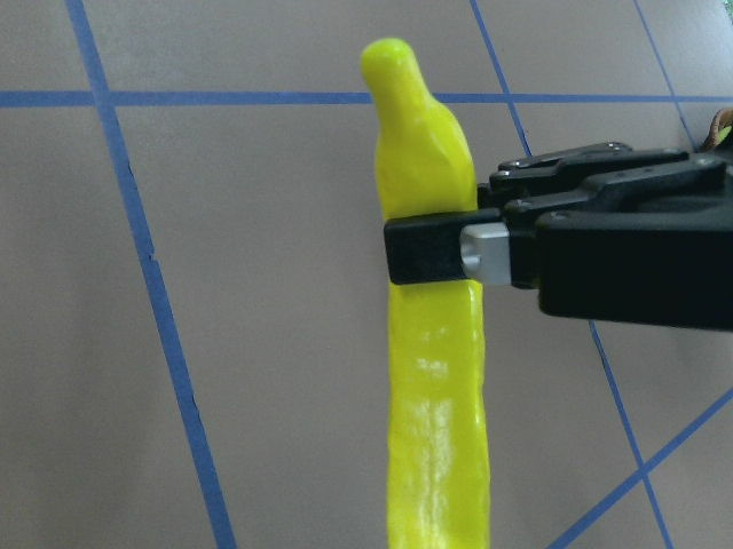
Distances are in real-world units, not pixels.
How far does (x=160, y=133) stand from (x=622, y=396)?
47.9 centimetres

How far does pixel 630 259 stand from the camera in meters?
0.121

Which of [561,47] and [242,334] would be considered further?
[561,47]

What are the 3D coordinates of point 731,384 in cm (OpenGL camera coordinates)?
(45.0, -13.4, -65.3)

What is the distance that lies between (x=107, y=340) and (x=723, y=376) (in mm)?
687

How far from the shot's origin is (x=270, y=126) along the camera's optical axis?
381 millimetres

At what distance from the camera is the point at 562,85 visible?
615mm

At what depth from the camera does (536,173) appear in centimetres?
17.1

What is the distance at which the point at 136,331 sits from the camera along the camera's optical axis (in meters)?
0.298

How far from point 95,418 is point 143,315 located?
0.196 ft

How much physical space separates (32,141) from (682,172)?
0.312m

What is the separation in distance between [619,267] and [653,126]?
712mm

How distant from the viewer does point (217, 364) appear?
318 mm

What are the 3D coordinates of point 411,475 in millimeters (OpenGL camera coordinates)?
(15, -65, -173)

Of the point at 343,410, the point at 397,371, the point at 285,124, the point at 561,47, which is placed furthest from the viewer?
the point at 561,47

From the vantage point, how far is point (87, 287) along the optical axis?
0.950ft

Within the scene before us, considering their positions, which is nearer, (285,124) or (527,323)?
(285,124)

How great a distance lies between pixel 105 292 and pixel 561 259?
253mm

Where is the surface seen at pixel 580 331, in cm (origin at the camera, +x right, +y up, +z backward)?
(20.7, -5.3, -51.7)

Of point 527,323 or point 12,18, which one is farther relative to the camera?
point 527,323

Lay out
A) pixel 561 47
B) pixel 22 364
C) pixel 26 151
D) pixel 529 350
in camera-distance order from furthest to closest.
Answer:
pixel 561 47 > pixel 529 350 > pixel 26 151 > pixel 22 364

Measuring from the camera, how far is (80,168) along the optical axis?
0.994 ft

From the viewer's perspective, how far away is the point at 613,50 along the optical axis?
0.709m
